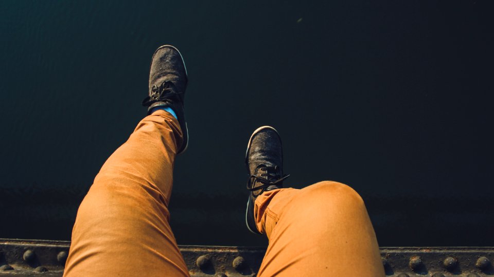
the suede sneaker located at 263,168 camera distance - 96.3 cm
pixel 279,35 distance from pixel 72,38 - 56.6 cm
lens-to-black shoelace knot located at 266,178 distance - 94.1 cm
